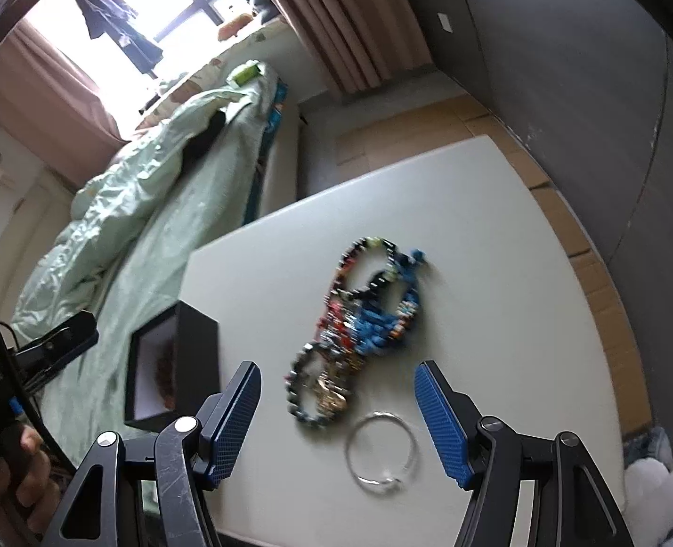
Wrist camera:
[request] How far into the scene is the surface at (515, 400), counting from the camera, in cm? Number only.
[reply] 14.3
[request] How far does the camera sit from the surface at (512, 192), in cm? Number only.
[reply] 21.4
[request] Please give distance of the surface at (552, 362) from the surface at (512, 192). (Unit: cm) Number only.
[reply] 14.8
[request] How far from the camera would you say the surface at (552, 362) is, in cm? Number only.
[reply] 14.0
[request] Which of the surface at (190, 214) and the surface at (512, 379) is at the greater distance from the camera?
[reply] surface at (190, 214)
